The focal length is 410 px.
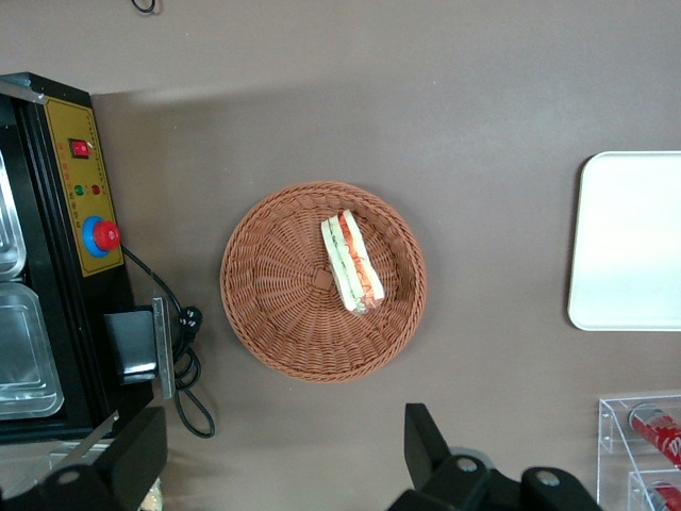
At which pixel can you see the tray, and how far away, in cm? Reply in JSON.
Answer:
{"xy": [627, 245], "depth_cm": 60.0}

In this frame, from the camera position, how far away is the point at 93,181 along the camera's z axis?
0.565 metres

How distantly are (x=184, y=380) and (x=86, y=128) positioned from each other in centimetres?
40.3

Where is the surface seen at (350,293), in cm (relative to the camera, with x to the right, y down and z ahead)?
(0.9, 4.2, 53.2)

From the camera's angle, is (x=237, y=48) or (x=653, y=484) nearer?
(x=237, y=48)

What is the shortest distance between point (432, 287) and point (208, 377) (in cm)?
38.8

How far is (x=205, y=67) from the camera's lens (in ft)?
1.934

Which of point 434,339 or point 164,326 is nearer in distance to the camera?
point 164,326

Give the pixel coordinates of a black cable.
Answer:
(182, 361)

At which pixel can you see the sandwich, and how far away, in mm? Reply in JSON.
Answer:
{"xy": [352, 261], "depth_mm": 538}

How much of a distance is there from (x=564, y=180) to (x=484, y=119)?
5.72 inches

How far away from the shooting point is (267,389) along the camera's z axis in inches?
26.36

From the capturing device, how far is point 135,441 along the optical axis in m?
0.121

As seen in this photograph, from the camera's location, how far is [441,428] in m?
0.667

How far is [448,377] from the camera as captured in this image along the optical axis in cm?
65.1

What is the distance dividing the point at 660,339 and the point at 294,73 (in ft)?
2.209

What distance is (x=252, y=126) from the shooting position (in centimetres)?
60.0

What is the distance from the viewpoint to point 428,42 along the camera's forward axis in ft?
1.868

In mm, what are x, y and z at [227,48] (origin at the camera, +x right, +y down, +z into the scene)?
(-165, -302, 584)

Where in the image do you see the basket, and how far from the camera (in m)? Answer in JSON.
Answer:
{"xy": [276, 309], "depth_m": 0.623}

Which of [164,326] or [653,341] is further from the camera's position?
[653,341]
